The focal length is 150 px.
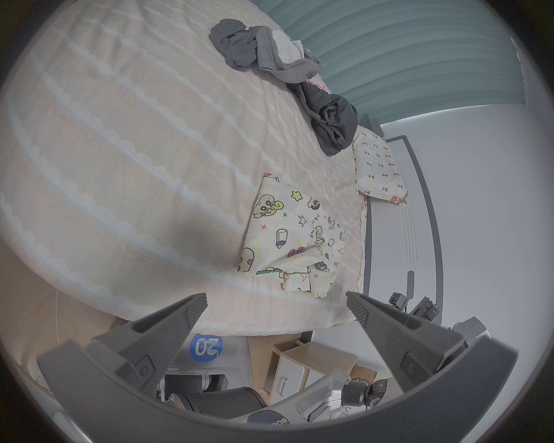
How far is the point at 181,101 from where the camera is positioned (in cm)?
16.6

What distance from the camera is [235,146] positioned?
23.6 cm

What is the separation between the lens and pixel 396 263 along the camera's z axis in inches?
27.83

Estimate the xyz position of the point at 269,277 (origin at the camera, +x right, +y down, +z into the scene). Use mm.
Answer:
(-12, 99, 254)

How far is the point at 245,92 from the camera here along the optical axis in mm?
263

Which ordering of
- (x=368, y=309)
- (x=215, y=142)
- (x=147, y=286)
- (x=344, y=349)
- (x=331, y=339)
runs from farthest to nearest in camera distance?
(x=331, y=339), (x=344, y=349), (x=215, y=142), (x=147, y=286), (x=368, y=309)

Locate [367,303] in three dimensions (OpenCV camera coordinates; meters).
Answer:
(0.052, 0.046, 0.070)

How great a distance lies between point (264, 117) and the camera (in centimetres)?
29.6

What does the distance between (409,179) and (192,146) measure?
1.275 metres

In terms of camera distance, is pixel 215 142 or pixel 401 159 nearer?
pixel 215 142

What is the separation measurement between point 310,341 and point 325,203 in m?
1.041

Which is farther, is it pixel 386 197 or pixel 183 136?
pixel 386 197

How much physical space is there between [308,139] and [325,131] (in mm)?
91

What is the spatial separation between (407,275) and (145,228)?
3.425ft

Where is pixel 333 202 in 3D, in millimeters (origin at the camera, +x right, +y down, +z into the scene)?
(198, -65, 498)

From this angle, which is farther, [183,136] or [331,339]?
[331,339]

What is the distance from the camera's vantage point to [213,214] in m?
0.199

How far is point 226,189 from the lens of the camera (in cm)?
21.8

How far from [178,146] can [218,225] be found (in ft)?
0.406

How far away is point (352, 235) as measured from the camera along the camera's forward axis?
65.3 cm

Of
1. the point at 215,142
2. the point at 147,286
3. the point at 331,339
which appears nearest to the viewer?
the point at 147,286

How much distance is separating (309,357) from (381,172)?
1.225 meters

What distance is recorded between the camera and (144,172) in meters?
0.136
